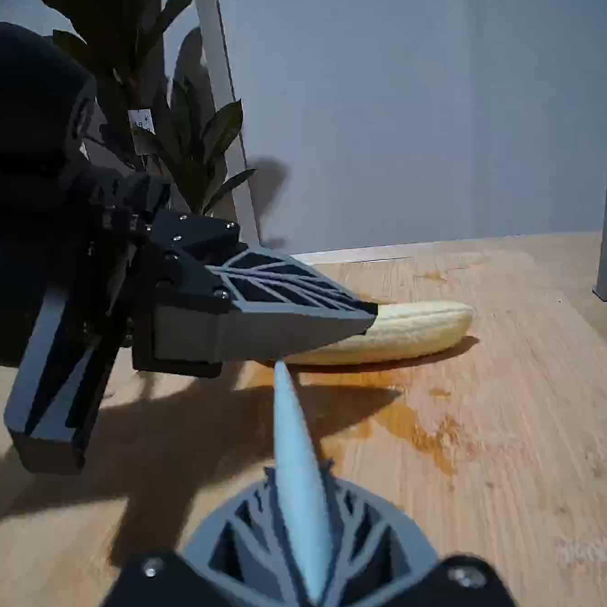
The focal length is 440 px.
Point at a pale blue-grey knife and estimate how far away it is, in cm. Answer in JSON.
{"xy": [290, 448], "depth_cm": 11.7}
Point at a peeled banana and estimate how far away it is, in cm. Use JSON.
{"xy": [415, 329], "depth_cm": 21.3}
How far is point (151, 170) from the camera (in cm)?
129.9
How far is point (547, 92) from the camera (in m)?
1.136
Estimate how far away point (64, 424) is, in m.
0.107
